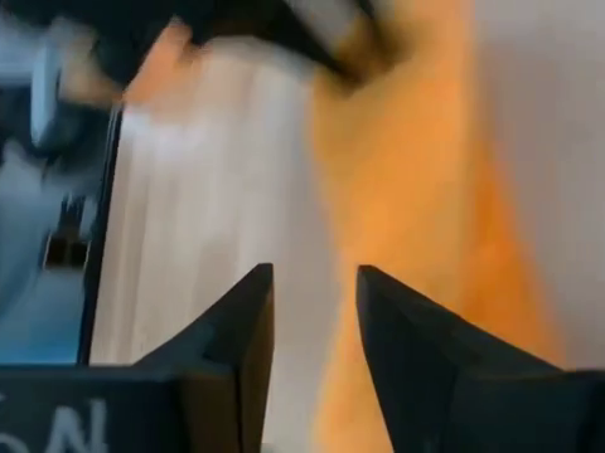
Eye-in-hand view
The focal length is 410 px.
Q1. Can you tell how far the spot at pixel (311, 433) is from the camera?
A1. around 8.5in

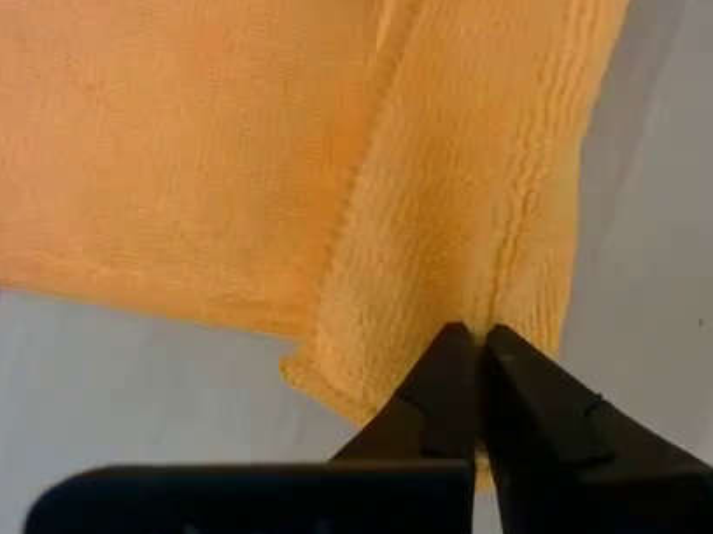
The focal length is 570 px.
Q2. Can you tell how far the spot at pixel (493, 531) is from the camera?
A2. around 6.0in

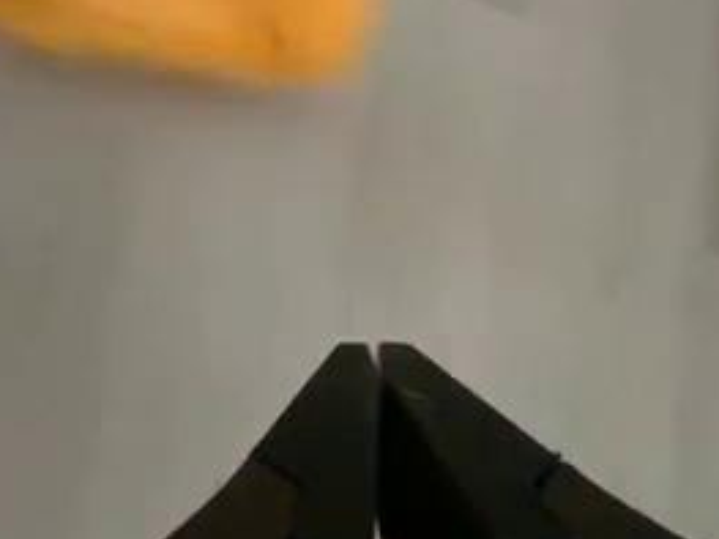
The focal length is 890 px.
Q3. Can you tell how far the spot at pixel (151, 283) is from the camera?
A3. around 6.0in

